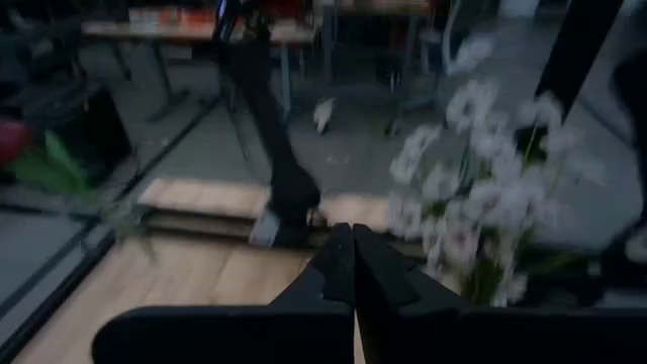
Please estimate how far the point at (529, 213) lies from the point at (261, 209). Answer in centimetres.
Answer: Measured in 3D, the distance from the point at (529, 213) to the point at (261, 209) is 56.1 cm.
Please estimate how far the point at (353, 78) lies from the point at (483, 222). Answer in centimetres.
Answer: Measured in 3D, the distance from the point at (353, 78) to the point at (483, 222) is 291.2 cm.
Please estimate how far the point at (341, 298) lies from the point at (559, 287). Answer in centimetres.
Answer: Measured in 3D, the distance from the point at (341, 298) to the point at (559, 287) is 69.5 cm.
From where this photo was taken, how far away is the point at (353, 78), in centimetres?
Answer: The distance from the camera to the point at (353, 78) is 301.4 cm.
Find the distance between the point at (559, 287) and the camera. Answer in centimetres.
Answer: The distance between the lens and the point at (559, 287) is 58.8 cm.
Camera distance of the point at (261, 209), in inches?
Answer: In this image, the depth of the point at (261, 209) is roughly 29.2 in.
